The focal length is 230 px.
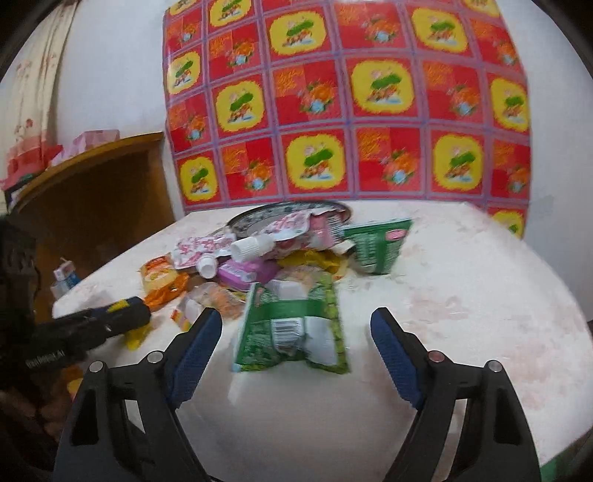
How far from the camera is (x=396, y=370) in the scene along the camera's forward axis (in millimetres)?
77

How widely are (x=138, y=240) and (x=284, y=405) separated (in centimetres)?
74.4

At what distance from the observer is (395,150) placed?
1.224 feet

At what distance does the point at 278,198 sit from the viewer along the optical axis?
1.586ft

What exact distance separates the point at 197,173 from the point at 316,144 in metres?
0.301

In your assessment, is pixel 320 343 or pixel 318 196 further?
pixel 318 196

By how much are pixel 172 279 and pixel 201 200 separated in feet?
1.321

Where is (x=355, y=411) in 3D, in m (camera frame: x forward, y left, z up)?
(0.085, -0.028, -0.077)

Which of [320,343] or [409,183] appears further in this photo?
[409,183]

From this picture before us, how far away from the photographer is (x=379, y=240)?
167 millimetres

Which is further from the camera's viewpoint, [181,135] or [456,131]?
[181,135]

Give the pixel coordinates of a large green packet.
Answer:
[293,326]

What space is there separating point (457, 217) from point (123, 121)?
2.970 feet

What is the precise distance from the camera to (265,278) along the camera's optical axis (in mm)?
182

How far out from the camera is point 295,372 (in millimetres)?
113

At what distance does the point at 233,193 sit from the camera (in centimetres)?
50.6

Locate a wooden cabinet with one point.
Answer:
[93,193]

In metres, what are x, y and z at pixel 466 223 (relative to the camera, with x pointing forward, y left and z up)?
(0.247, -0.232, 0.034)

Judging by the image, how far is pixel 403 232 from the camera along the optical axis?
6.41 inches
